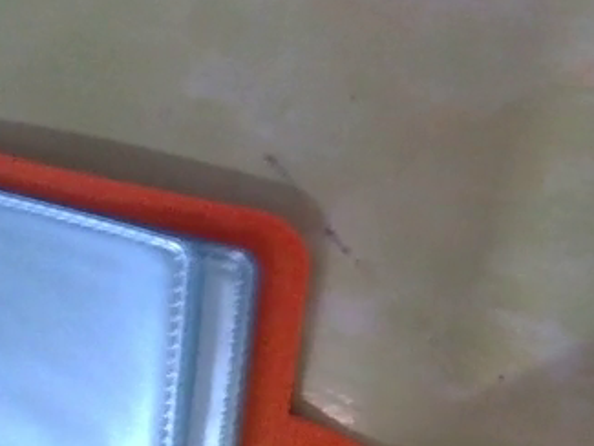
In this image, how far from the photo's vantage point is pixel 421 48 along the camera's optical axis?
0.094 m

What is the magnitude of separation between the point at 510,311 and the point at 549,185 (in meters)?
0.018

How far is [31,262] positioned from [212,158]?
0.102 feet

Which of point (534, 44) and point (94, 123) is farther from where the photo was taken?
point (94, 123)

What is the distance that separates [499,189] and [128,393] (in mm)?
62

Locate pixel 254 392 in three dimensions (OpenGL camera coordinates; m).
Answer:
(-0.006, -0.026, -0.107)

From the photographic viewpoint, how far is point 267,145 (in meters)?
0.103

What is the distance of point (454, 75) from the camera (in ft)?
0.306

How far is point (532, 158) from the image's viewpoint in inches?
3.60

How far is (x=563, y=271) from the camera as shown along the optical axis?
0.092 m

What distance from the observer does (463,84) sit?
0.093 metres

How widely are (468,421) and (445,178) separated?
0.035 m

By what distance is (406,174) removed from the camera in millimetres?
97

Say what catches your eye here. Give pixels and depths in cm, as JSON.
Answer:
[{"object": "card holder", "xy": [26, 390], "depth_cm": 11.3}]

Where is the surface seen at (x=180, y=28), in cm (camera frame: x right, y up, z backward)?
(-1.6, 2.7, -10.4)

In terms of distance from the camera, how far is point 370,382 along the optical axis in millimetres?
104

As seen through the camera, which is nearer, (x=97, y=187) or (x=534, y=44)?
(x=534, y=44)
